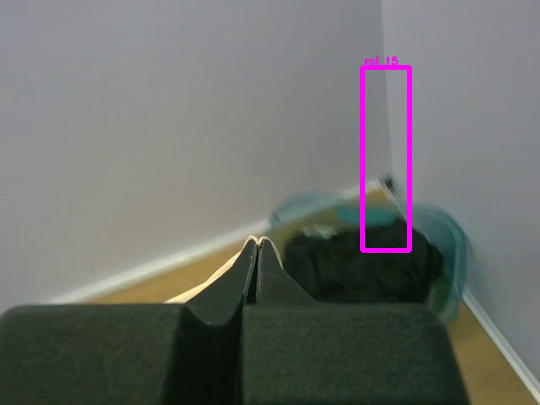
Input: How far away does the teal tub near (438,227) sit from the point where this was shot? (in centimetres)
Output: It's 59.9 centimetres away.
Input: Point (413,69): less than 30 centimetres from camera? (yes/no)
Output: No
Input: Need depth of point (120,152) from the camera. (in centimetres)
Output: I'd estimate 62.5 centimetres.
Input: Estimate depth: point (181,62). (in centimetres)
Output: The depth is 54.6 centimetres.
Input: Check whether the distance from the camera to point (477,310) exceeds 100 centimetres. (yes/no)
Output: No
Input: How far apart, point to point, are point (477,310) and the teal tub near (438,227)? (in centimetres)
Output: ~15.1 centimetres
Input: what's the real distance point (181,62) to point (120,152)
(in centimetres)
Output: Straight line: 21.0 centimetres.
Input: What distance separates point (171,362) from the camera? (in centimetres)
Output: 3.5 centimetres or so.
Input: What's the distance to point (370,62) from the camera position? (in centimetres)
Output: Maybe 61.2 centimetres.
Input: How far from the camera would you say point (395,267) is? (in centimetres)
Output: Roughly 57.3 centimetres.
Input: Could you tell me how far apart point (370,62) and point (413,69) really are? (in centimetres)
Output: I get 10.2 centimetres.
